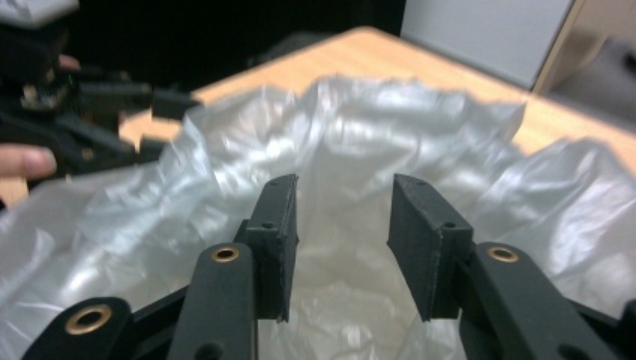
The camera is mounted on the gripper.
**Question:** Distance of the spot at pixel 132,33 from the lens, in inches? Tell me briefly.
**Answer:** Along the camera's viewing axis, the spot at pixel 132,33 is 44.1 inches out.

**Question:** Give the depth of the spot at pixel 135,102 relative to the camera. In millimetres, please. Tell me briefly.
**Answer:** In this image, the depth of the spot at pixel 135,102 is roughly 248 millimetres.

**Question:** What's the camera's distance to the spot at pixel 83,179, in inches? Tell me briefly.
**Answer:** Seen from the camera, the spot at pixel 83,179 lies at a depth of 7.3 inches.

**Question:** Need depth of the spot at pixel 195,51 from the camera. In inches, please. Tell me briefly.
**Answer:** The distance between the lens and the spot at pixel 195,51 is 51.2 inches.

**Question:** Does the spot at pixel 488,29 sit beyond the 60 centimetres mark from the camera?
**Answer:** Yes

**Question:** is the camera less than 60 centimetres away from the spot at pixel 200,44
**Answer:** No

